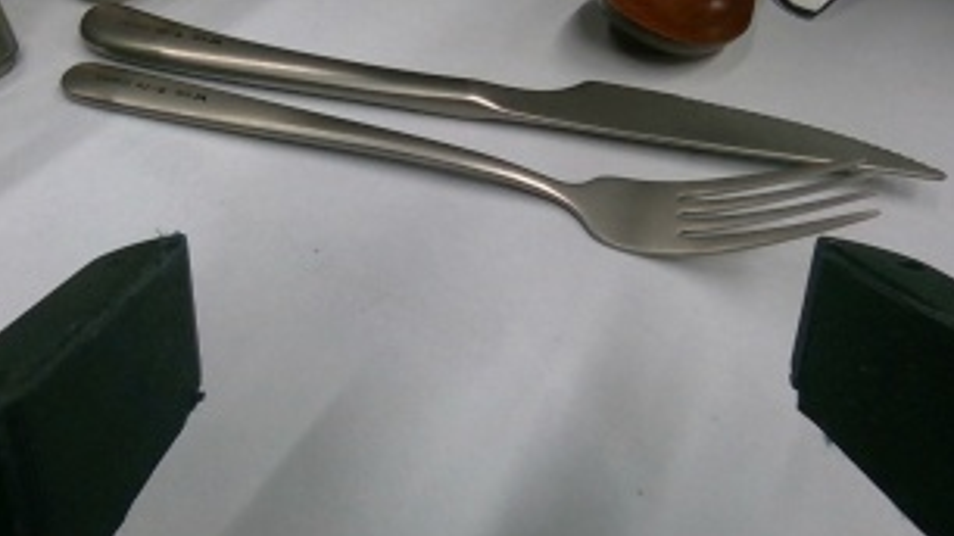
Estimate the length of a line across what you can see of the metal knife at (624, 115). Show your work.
Physical size: about 22.7 cm
Endpoints: (81, 28), (921, 163)
Size in pixels = sqrt((921 - 81)^2 + (163 - 28)^2) = 851 px
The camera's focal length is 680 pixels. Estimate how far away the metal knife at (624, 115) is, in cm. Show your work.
Distance from the camera = focal length * physical size / size in pixels = 680 * 22.7 / 851 = 18.1 cm
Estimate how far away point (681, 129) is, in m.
0.18
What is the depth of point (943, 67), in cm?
22.4
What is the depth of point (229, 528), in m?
0.11
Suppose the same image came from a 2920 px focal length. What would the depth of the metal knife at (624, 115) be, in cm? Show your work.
Distance from the camera = focal length * physical size / size in pixels = 2920 * 22.7 / 851 = 77.9 cm
